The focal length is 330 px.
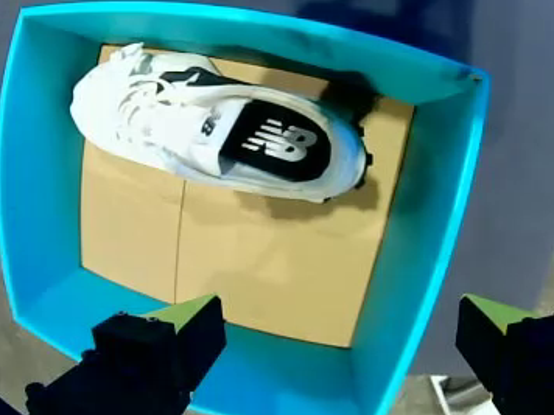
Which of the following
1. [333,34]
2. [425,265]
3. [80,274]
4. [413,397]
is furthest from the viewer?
[413,397]

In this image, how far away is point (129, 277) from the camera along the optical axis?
0.372 m

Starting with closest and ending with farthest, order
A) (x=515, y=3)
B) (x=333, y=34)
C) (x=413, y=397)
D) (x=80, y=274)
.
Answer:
(x=333, y=34)
(x=515, y=3)
(x=80, y=274)
(x=413, y=397)

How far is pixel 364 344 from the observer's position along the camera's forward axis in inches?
11.76

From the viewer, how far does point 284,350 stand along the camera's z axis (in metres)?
0.340

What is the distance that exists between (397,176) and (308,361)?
216 millimetres

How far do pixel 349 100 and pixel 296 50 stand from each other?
0.338ft

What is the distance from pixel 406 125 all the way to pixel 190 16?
0.221 meters

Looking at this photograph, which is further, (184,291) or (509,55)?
(184,291)

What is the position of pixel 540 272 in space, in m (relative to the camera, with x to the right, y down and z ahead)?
(0.323, 0.094, 0.311)

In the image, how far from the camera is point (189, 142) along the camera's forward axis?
216mm

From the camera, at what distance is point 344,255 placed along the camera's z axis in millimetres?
331

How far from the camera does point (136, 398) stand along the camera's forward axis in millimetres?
65

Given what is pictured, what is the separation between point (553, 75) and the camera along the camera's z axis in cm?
25.5

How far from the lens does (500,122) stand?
0.280 m

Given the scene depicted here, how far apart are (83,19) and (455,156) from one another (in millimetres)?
299

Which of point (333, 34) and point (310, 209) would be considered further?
point (310, 209)

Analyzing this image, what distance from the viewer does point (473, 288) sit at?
1.066ft

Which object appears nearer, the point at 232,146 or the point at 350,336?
the point at 232,146

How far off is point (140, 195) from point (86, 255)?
0.129 meters

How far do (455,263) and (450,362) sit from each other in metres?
0.149

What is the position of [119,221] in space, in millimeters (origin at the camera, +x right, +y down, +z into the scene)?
(-188, 20, 357)

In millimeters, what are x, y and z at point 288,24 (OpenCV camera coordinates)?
(3, -101, 162)
